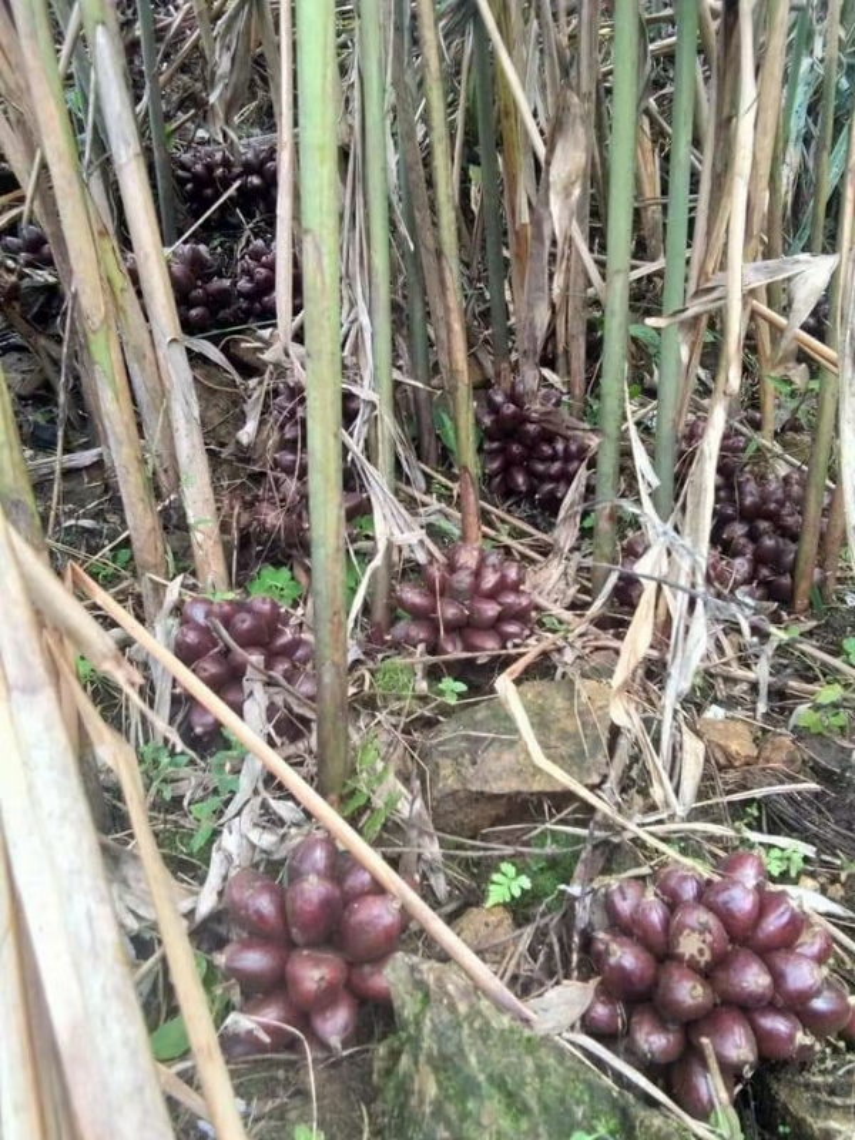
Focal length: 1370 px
Is the distance from the camera to the rock at (505, 763) greater than the distance to the red-purple fruit at (271, 1023)? Answer yes or no.
yes
How far from the camera would you say the bamboo-like stem at (311, 795) is, in centimetres? Leave out the unit.
65.1
Straight-line distance, the bamboo-like stem at (311, 795) to the ripe fruit bunch at (307, 949), in centimetres? Leave out the unit.
9.0
So is the surface at (436, 462) further from the camera than 90 centimeters, would you say? Answer yes or no.
yes
Tell me: the green stalk at (492, 197) or the surface at (74, 831), which is nearer the camera?
surface at (74, 831)
From the camera, how far is the ripe fruit bunch at (307, 949), in centimetres? Leave out the unit.
68.6
